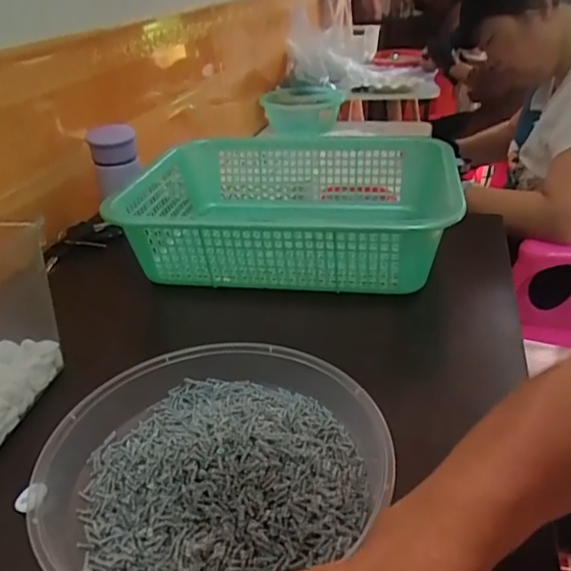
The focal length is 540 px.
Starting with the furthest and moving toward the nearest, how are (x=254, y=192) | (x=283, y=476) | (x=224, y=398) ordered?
(x=254, y=192) → (x=224, y=398) → (x=283, y=476)

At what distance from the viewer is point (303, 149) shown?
0.78 m

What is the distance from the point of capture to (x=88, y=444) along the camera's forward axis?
43.8 centimetres

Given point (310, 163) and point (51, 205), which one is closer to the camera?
point (310, 163)

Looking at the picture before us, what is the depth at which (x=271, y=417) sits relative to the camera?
1.327ft

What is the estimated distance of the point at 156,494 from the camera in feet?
1.17

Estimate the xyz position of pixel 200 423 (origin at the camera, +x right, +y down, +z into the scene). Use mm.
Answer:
(-60, 98, 382)

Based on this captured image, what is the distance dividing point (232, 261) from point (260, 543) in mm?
314

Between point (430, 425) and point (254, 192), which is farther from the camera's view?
point (254, 192)

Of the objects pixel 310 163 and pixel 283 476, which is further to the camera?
pixel 310 163

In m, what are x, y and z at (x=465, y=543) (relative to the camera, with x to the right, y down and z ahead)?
(0.074, 0.106, 0.223)

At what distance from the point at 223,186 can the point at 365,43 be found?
1.83 m

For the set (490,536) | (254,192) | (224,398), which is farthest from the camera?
(254,192)

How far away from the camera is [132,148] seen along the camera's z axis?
76.6cm

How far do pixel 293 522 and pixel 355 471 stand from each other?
0.06 m

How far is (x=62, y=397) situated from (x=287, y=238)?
10.29 inches

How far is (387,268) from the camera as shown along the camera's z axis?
0.55m

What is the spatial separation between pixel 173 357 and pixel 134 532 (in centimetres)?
15.1

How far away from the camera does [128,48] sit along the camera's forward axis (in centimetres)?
92.8

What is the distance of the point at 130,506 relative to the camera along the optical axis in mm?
359

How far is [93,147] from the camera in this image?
74.9cm

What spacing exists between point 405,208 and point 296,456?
0.48 meters

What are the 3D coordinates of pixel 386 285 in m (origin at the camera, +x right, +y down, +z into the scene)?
(0.106, 0.000, 0.571)
